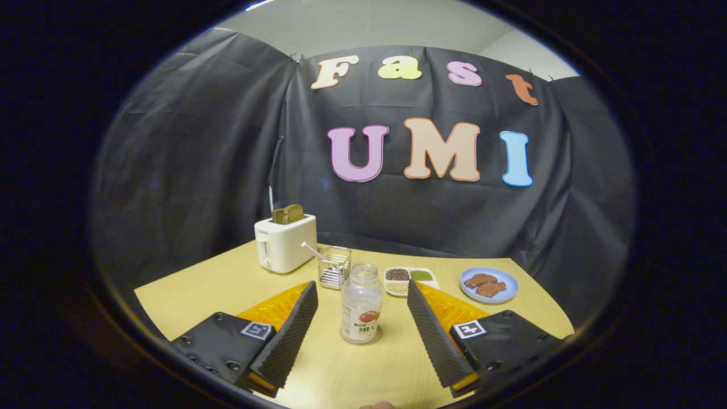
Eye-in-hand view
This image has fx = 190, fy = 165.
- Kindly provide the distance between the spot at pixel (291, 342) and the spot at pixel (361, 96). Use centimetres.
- 105.2 centimetres
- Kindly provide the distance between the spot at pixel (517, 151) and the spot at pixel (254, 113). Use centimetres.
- 132.4 centimetres
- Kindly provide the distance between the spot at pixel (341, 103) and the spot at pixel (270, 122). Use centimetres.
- 42.3 centimetres
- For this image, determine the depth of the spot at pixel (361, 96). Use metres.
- 0.793 metres
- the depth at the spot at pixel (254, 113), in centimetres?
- 73.7 centimetres
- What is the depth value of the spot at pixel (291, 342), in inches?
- 2.7 inches
